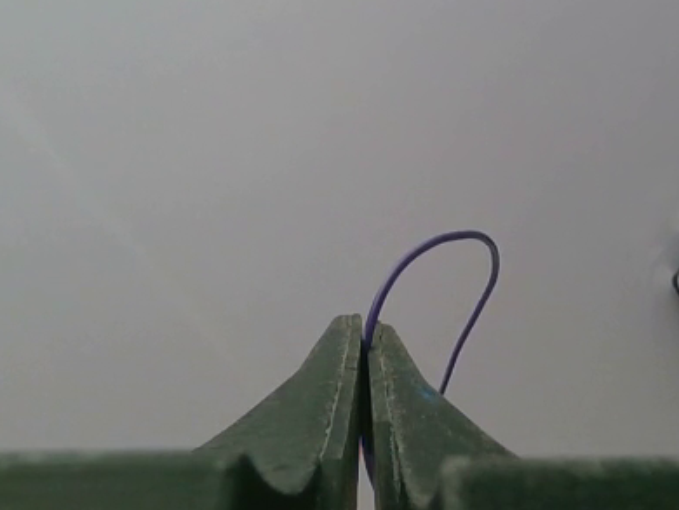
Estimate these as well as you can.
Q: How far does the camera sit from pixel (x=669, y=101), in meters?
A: 0.617m
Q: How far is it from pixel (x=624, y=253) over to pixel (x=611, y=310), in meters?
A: 0.055m
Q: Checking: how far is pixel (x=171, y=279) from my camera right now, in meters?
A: 0.575m
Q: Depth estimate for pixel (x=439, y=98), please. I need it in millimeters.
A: 592mm
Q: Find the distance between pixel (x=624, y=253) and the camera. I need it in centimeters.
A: 62.1cm
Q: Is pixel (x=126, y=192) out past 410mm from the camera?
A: yes
